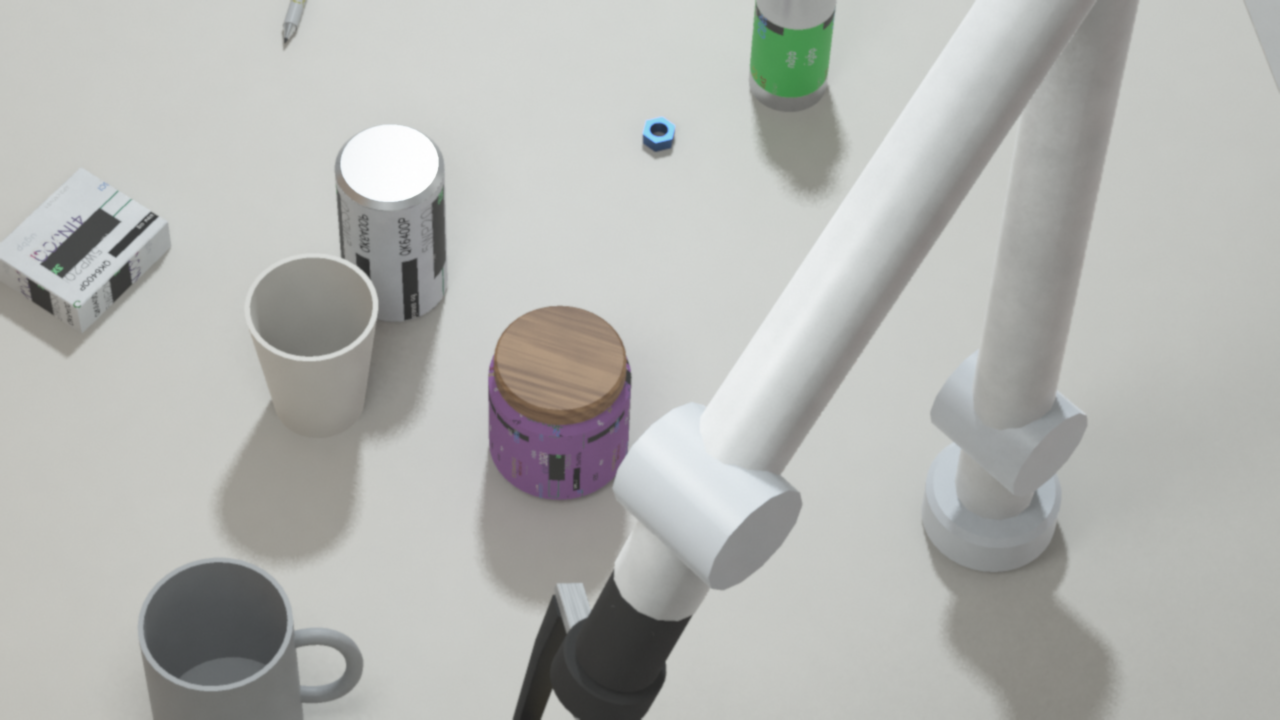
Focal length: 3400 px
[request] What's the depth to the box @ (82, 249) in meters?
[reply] About 2.11 m.
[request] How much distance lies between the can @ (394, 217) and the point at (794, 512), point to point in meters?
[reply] About 0.49 m.
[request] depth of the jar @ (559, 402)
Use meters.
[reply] About 1.97 m.
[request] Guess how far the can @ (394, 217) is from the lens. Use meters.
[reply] About 2.03 m.
